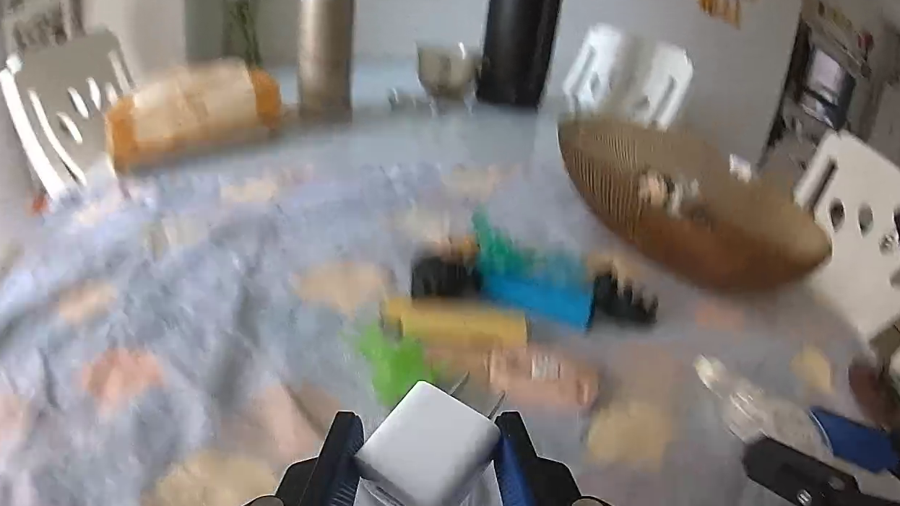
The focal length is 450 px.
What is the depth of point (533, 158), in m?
0.465
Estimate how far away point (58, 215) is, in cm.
30.3
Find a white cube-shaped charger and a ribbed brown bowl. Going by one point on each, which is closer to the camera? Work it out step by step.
White cube-shaped charger: at (430, 448), depth ≈ 9.9 cm
Ribbed brown bowl: at (768, 253), depth ≈ 21.2 cm
Depths: 9.9 < 21.2
Answer: white cube-shaped charger
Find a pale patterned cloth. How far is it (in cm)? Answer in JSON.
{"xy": [162, 351], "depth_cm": 20.6}
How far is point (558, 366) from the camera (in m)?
0.214
